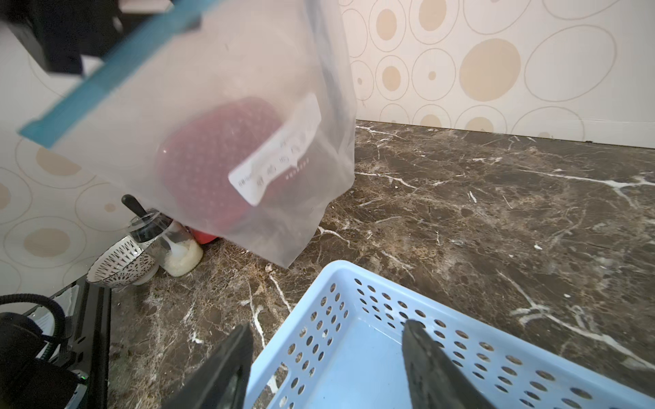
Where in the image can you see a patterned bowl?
[121,264]

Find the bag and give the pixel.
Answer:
(227, 106)

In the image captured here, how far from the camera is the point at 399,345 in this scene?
22.9 cm

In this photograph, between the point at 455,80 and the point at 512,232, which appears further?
the point at 455,80

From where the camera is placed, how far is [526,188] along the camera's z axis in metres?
0.33

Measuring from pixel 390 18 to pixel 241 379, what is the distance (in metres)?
0.66

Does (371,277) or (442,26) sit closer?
(371,277)

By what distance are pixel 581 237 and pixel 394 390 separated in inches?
10.36

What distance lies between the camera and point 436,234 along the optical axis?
0.32 meters

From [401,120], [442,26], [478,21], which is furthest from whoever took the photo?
[401,120]

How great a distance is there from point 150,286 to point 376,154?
506mm

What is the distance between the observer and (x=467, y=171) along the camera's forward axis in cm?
39.4

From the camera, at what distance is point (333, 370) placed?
0.752ft

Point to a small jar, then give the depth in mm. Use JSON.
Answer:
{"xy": [170, 241], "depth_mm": 383}

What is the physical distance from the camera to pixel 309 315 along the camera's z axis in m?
0.20

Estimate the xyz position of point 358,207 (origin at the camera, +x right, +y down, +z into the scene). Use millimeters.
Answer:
(57, 7, 406)

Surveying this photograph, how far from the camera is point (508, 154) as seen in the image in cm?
39.5

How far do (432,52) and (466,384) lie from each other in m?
0.60

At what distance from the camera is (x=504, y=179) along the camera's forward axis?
355 mm

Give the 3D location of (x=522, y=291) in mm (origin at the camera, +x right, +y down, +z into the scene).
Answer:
(202, 85, 235)
